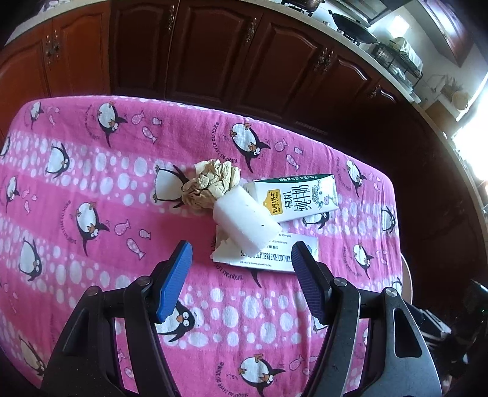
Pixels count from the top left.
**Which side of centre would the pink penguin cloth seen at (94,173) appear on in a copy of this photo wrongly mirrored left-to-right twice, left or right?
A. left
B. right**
A

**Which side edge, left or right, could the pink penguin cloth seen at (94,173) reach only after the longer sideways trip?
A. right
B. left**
A

